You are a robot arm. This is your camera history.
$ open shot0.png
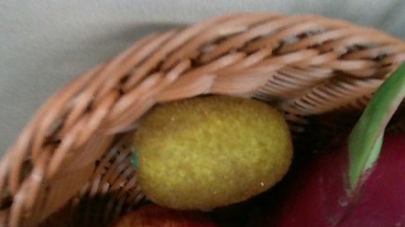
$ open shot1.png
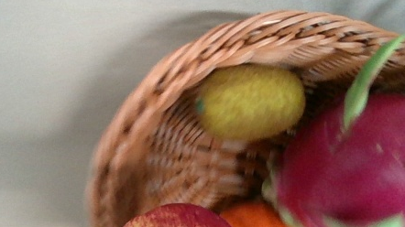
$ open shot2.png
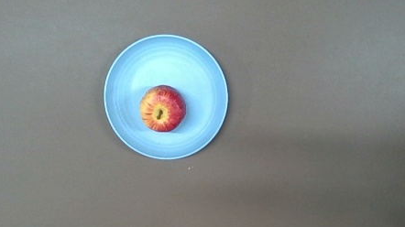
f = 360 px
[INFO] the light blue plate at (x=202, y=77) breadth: 20 cm.
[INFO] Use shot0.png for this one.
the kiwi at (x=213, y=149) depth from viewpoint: 13 cm.
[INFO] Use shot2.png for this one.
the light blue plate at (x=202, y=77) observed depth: 58 cm.
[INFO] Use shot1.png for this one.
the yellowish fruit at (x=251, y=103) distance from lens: 20 cm.
